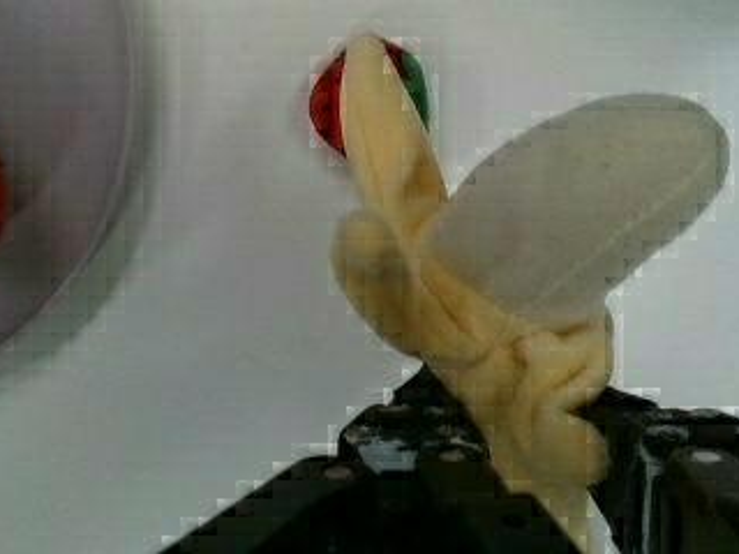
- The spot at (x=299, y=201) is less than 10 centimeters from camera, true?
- nope
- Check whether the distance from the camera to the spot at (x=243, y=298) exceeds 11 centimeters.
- yep
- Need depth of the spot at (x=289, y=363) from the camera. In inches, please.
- It's 10.1 inches away.
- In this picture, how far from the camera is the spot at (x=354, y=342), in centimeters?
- Somewhere near 25.7 centimeters.
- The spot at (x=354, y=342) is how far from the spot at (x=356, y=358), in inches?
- I'd say 0.2 inches.
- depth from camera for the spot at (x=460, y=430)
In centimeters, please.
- Somewhere near 12.7 centimeters.
